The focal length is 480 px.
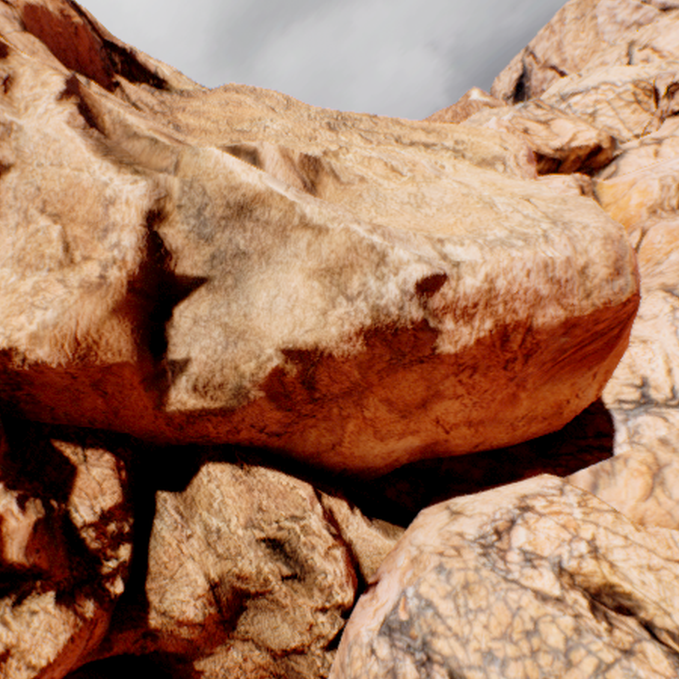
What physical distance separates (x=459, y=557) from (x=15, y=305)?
6923mm

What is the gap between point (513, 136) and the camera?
1124 centimetres

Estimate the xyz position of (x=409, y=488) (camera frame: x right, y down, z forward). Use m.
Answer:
(1.33, 2.94, 9.66)

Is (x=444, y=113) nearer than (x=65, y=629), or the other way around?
(x=65, y=629)

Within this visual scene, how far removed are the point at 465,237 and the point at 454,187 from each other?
2029 millimetres

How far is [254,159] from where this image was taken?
7.36 metres

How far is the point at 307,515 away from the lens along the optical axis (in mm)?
8005

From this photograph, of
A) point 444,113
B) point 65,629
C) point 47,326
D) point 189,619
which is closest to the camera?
point 47,326

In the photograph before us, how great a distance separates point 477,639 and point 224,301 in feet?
18.4

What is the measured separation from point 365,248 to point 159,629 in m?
7.27

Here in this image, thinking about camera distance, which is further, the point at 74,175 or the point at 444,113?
the point at 444,113

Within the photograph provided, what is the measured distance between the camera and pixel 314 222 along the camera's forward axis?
19.9ft

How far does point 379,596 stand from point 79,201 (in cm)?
735

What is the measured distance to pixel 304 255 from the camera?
19.9 ft

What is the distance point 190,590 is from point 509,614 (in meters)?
4.78

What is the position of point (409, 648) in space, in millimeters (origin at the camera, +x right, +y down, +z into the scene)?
(922, 4208, 6577)

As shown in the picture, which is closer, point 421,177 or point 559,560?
point 559,560

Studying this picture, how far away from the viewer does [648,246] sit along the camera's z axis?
46.2 ft

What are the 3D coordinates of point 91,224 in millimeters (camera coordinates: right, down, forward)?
(-3387, -1568, 6265)

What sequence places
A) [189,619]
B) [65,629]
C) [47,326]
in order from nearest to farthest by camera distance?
[47,326] < [65,629] < [189,619]

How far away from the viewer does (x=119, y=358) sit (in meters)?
6.31

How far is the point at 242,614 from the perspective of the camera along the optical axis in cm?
826

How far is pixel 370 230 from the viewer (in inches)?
228
